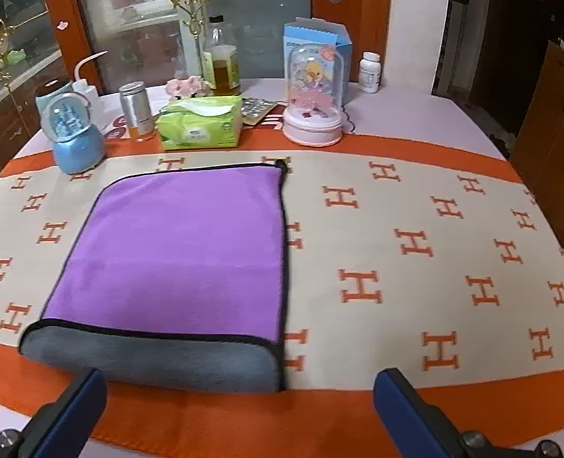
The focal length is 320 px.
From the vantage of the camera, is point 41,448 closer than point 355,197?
Yes

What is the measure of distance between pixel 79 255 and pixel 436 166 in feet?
1.967

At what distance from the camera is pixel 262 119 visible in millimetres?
615

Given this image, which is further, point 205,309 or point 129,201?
point 129,201

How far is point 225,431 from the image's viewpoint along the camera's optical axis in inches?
9.43

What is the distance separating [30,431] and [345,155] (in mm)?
542

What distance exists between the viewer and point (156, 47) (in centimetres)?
74.6

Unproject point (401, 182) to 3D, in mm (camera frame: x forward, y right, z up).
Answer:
(491, 194, 79)

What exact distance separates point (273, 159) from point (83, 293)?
1.139 ft

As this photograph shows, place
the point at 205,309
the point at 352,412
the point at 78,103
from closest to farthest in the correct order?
the point at 352,412 < the point at 205,309 < the point at 78,103

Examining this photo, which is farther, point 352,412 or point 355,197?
point 355,197

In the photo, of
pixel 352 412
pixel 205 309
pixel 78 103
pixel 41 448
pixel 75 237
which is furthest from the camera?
pixel 78 103

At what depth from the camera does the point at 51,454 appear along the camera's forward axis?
0.179 ft

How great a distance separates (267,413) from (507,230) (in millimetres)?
463

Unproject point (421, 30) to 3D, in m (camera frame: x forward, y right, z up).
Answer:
(0.675, 0.383, 0.540)

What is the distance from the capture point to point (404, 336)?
0.312 meters

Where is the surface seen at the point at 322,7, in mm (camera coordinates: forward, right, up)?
(668, 121, 567)

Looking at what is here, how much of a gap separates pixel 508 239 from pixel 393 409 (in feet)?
1.522

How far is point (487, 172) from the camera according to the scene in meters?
0.544

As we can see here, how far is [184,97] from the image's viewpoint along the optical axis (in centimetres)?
59.7

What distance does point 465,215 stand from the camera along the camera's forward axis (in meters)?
0.448

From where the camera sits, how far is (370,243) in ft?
1.308

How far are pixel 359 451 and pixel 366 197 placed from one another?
13.28 inches
